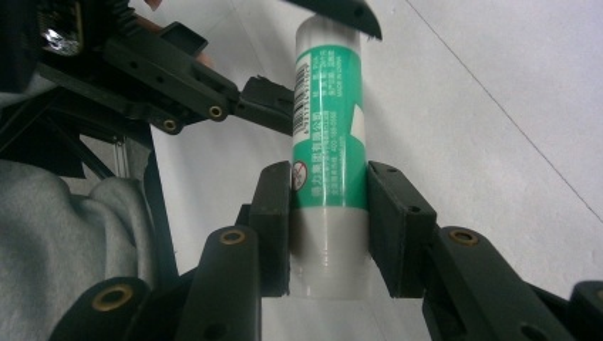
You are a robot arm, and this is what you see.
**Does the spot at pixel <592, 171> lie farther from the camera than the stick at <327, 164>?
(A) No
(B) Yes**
B

